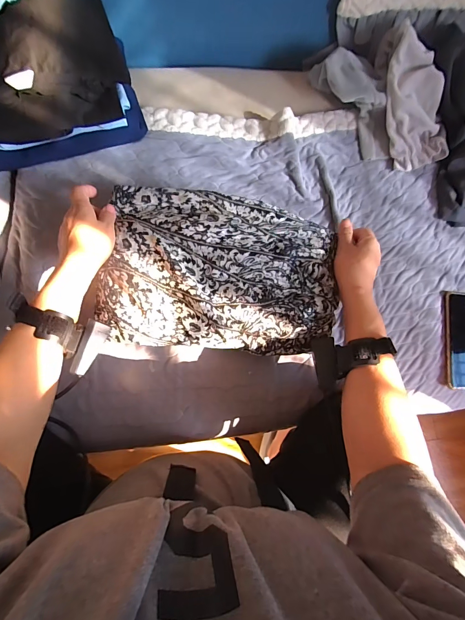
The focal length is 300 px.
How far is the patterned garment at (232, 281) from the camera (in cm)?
44.1
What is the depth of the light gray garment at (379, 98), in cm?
52.6
